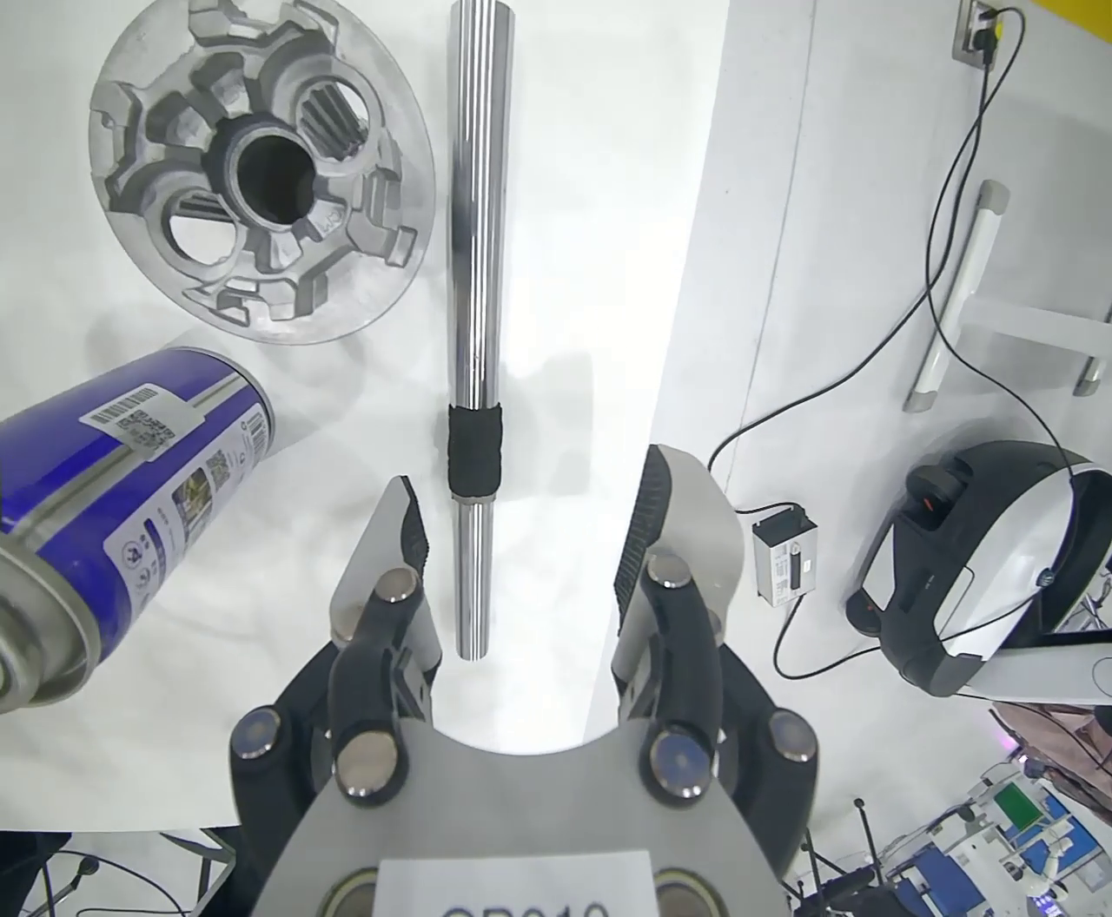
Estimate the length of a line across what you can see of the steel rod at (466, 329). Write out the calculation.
True span: about 1.6 cm
Edge pixels: (448, 329), (499, 331)
Apparent span = sqrt((499 - 448)^2 + (331 - 329)^2) = 51 px
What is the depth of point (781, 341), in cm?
76.1
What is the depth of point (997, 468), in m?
0.881
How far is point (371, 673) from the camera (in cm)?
6.7
